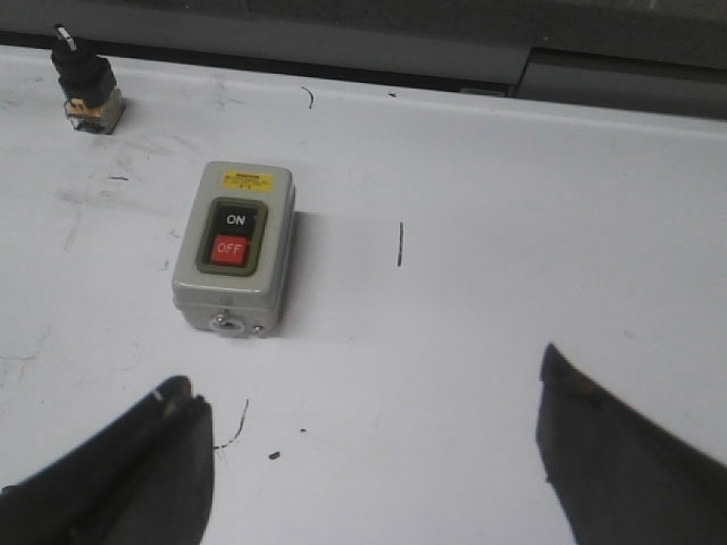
Query: How far forward, along the gripper's axis, is the grey switch box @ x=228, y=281 from the tips of the jaws, in metres? Format: JSON
Result: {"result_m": 0.184}
Query: Relative to my gripper, is the grey switch box on the left or the right? Format: JSON
Result: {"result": "left"}
